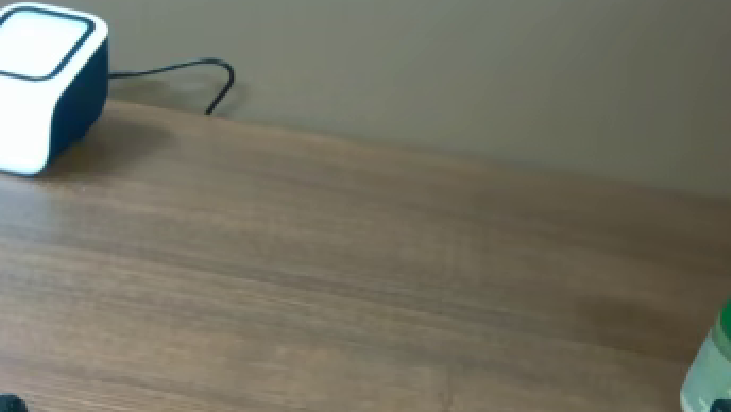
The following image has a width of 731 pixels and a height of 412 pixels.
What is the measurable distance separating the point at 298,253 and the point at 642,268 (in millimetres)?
254

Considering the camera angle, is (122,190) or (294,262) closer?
(294,262)

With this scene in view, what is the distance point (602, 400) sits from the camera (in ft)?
1.24

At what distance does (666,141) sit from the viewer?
628 millimetres

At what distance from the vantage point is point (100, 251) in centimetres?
42.2

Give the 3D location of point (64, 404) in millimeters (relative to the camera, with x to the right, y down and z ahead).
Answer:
(-138, 91, 318)

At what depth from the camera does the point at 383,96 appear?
24.32 inches

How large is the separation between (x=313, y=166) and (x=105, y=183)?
16.1 centimetres

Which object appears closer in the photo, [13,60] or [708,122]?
[13,60]

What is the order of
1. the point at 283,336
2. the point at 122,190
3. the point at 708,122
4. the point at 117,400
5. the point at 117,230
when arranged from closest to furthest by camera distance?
the point at 117,400
the point at 283,336
the point at 117,230
the point at 122,190
the point at 708,122

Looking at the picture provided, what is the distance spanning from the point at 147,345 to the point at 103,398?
40mm

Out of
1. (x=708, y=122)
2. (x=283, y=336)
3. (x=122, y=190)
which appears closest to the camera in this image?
(x=283, y=336)

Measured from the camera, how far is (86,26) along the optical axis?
0.52 metres

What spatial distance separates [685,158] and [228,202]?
0.42 metres

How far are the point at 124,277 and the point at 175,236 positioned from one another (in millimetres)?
52

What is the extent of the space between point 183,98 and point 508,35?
0.971 ft

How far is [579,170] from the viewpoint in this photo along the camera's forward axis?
644 millimetres

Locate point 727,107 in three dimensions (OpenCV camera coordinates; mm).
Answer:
(324, -89, 610)

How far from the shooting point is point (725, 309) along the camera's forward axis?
1.152 ft

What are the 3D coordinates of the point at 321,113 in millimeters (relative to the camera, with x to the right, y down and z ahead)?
(-40, -85, 628)

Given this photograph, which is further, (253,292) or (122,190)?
(122,190)

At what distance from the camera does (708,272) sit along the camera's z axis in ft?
1.70

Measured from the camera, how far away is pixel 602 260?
50.7 cm
